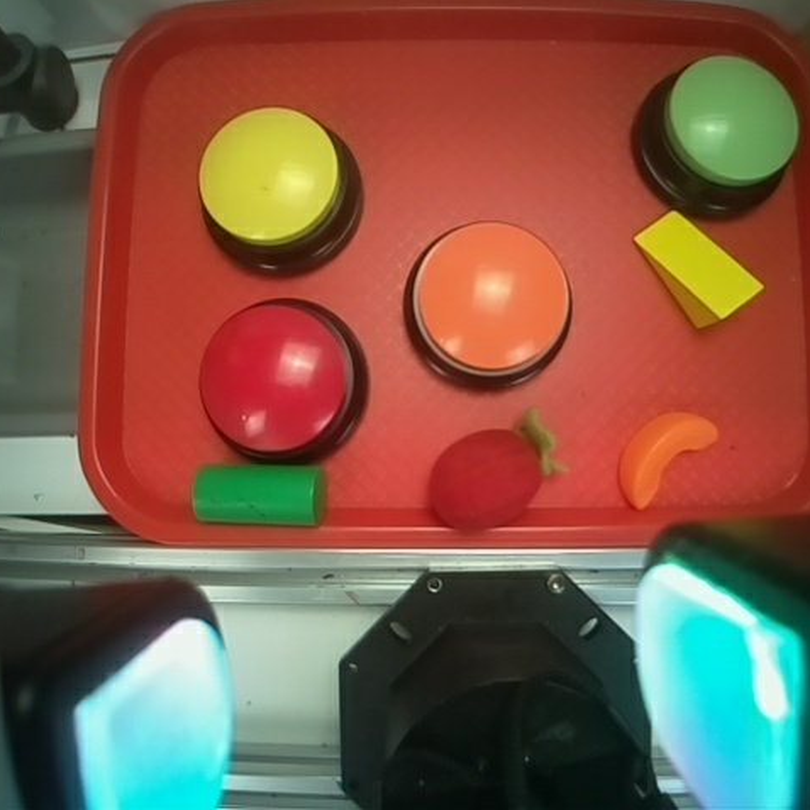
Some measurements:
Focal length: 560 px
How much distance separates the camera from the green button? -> 27.0cm
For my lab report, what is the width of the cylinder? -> 2.8cm
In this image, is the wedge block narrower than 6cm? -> yes
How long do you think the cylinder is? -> 6.4cm
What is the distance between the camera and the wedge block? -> 28.4cm
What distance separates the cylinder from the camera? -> 26.4cm
